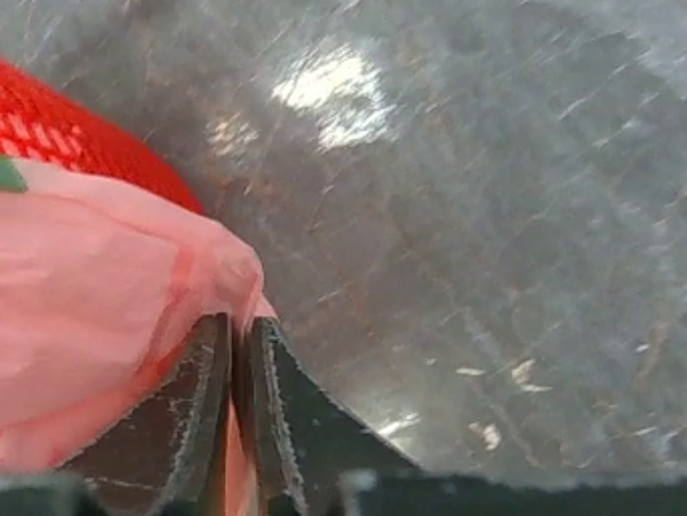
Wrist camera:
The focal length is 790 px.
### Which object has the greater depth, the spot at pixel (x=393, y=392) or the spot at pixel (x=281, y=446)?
the spot at pixel (x=393, y=392)

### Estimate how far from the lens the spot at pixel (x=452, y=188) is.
~280 millimeters

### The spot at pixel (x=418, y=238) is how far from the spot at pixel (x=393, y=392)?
~55 millimeters

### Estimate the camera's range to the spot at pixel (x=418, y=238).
~283 millimeters

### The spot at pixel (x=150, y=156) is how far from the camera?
~289 millimeters

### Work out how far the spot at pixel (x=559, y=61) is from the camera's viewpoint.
~272 millimeters

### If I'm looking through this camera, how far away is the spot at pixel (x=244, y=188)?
~295 millimeters

